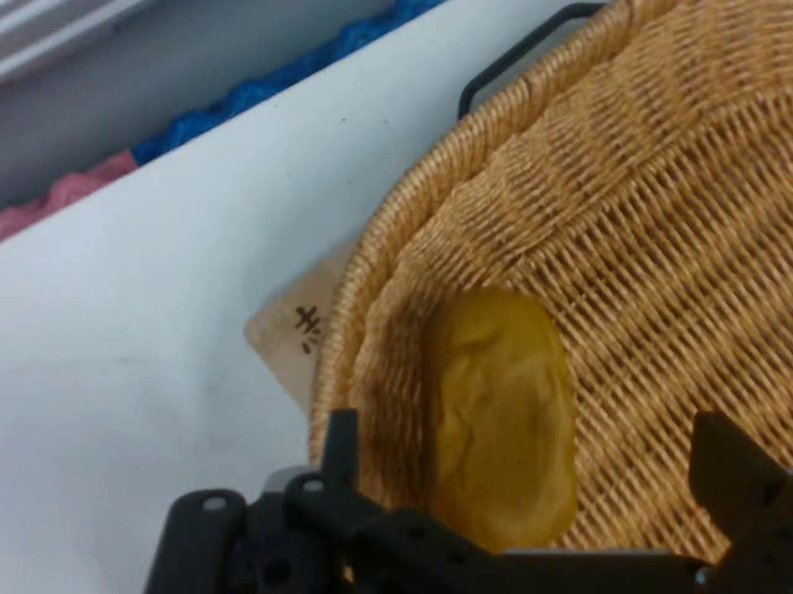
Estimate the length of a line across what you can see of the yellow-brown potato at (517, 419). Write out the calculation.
Real size: about 4.8 cm
Edge pixels: (427, 422), (572, 418)
Apparent size = sqrt((572 - 427)^2 + (422 - 418)^2) = 145 px
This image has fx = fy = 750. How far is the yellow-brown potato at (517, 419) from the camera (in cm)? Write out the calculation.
Distance = focal length * real size / apparent size = 750 * 4.8 / 145 = 24.8 cm
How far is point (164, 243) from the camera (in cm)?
33.2
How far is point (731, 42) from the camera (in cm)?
30.9
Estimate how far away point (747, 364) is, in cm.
30.0
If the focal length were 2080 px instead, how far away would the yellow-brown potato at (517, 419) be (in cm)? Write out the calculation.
Distance = focal length * real size / apparent size = 2080 * 4.8 / 145 = 68.9 cm
